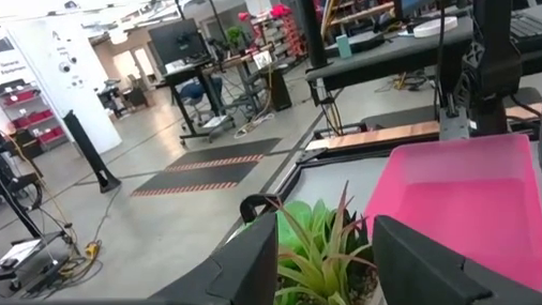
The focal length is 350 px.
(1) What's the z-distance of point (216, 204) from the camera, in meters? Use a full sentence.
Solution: From the look of it, point (216, 204) is 2.74m from the camera.
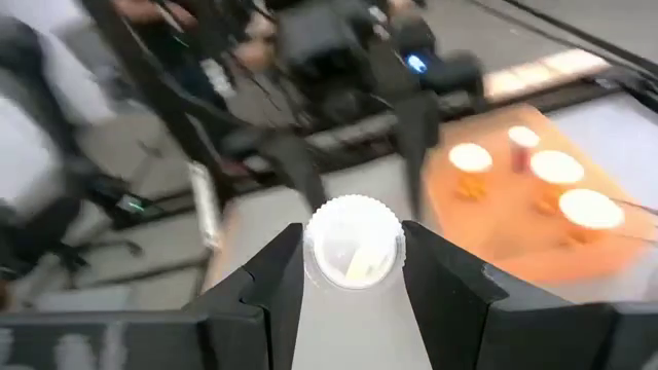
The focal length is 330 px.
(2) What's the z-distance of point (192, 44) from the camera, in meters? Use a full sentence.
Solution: From the look of it, point (192, 44) is 1.66m from the camera.
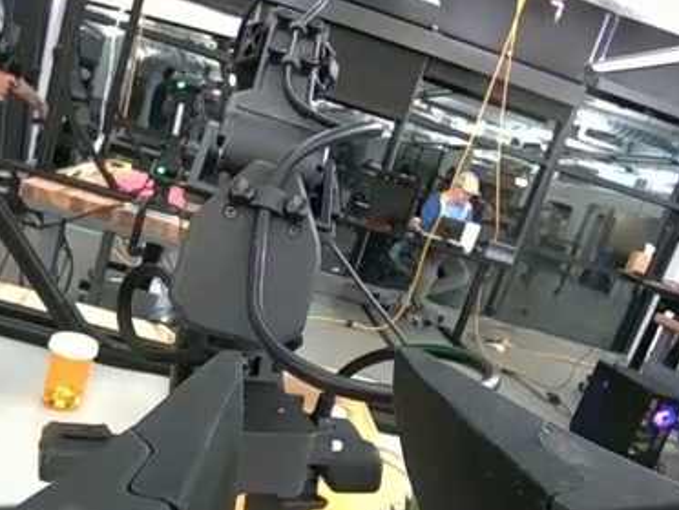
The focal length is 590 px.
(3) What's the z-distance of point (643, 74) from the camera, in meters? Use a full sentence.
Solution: From the look of it, point (643, 74) is 4.81m from the camera.
